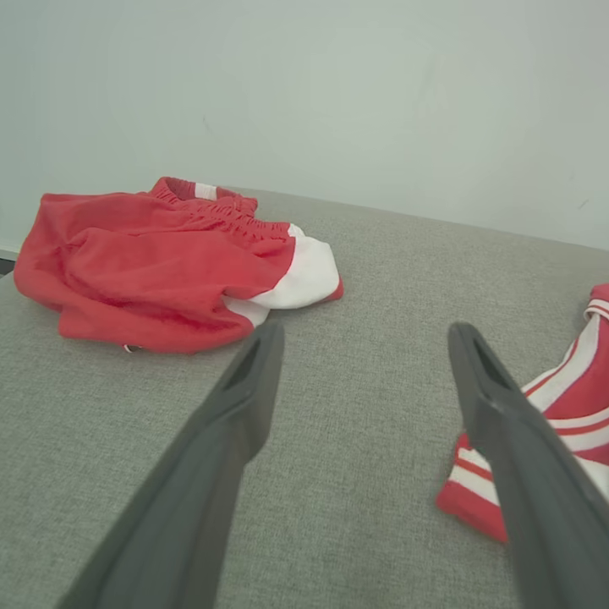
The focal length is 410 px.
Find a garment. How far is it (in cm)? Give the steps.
Position in the image: (160, 267)
Edges: (17, 258), (337, 272)
Size in pixels = sqrt((337 - 17)^2 + (272 - 258)^2) = 320 px
Actual size ≈ 21.0 cm
Distance = focal length * actual size / size in pixels = 410 * 21.0 / 320 = 26.9 cm
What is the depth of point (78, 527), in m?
0.168
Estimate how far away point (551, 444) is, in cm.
6.9
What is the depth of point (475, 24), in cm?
50.8
